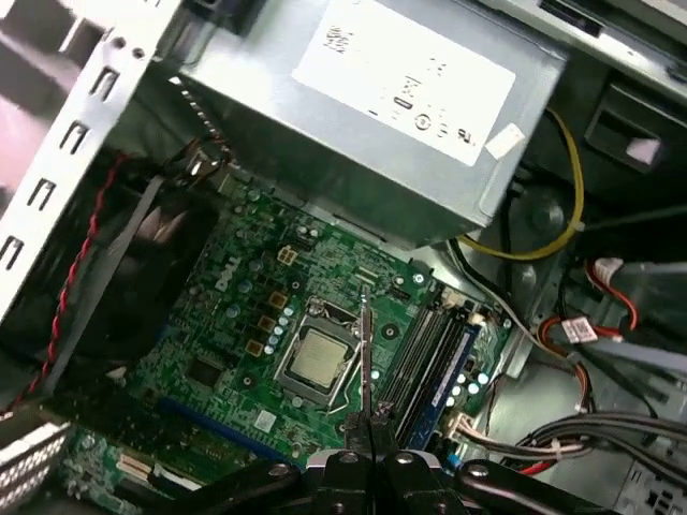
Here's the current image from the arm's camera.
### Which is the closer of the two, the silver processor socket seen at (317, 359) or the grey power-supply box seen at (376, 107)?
grey power-supply box

